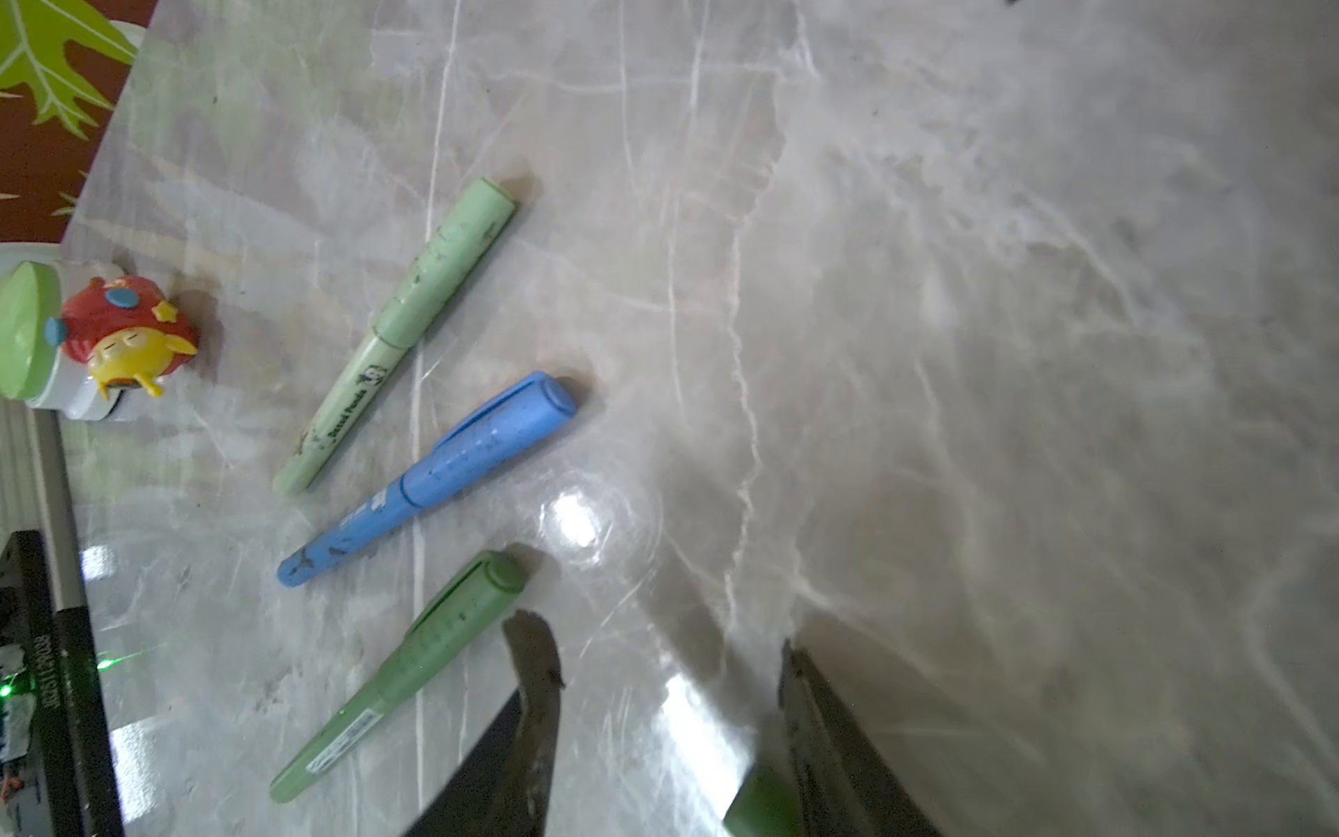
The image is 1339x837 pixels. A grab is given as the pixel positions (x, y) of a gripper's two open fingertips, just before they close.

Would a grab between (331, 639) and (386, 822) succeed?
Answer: Yes

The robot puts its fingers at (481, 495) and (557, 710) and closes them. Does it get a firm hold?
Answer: No

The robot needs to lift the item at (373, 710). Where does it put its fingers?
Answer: [[374, 642], [413, 747]]

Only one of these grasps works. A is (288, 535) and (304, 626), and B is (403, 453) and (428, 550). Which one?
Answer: B

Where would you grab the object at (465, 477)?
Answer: [[401, 451], [427, 555]]

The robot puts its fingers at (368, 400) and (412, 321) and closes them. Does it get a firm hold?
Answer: No

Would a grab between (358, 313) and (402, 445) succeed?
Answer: Yes

